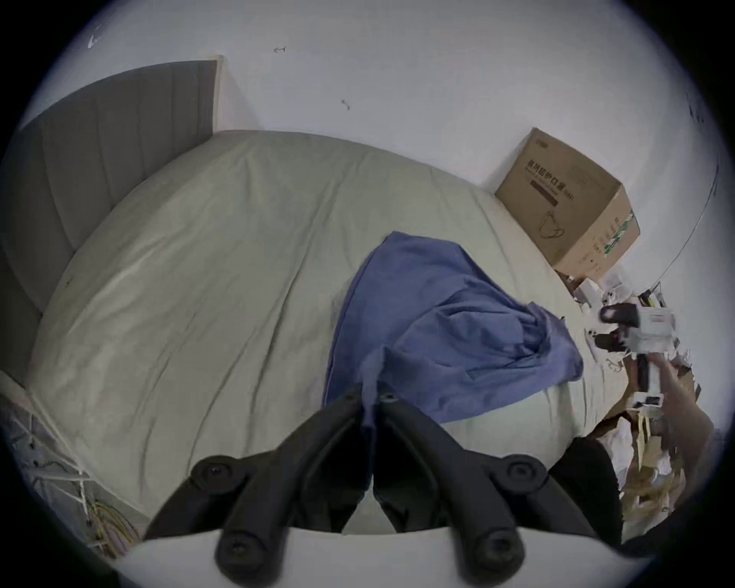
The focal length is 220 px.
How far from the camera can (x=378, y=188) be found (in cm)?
54.4

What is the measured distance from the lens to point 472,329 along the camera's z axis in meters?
0.30

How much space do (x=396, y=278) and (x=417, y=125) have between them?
2.880 feet

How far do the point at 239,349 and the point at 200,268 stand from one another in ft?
0.48

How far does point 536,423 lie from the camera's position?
250 mm

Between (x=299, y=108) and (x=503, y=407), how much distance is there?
1.17 m

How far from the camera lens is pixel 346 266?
33.2 centimetres

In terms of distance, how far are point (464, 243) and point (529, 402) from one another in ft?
1.26

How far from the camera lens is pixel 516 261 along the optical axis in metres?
0.56

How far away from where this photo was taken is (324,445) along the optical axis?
0.199 ft

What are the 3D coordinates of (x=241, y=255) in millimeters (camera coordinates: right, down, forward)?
(-190, -59, 289)

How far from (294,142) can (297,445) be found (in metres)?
0.89

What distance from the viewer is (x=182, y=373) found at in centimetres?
17.5

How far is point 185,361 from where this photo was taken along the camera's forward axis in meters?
0.18

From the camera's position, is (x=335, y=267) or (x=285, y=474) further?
(x=335, y=267)

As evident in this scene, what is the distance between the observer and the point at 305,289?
0.936 feet

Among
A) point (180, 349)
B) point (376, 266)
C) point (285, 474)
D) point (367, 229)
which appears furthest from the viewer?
point (367, 229)

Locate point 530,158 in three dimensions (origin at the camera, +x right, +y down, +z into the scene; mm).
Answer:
(837, -709, 774)

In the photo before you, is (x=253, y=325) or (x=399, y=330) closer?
(x=253, y=325)

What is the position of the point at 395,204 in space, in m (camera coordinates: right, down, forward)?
(0.068, -0.224, 0.510)

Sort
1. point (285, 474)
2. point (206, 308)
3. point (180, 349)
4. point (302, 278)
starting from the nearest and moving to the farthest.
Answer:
point (285, 474), point (180, 349), point (206, 308), point (302, 278)

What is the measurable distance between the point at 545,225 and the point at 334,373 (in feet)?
3.42

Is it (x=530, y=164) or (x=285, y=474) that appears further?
(x=530, y=164)
